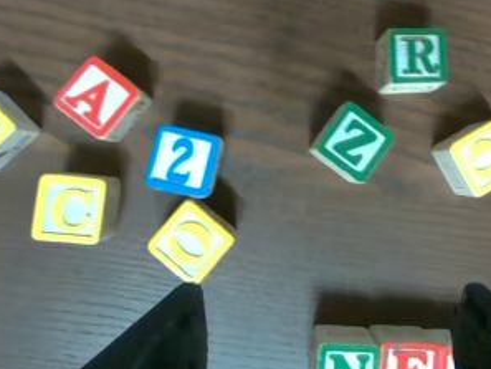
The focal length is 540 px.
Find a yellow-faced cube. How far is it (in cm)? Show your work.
Position in the image: (192, 242)
Endpoints: (169, 269), (216, 213)
Size in the image = √((216 - 169)² + (269 - 213)²) = 73 px
Real size ≈ 3.3 cm
Distance = focal length · real size / size in the image = 540 · 3.3 / 73 = 24.4 cm
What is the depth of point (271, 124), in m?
0.289
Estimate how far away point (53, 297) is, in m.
0.268
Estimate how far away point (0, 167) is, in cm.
26.5
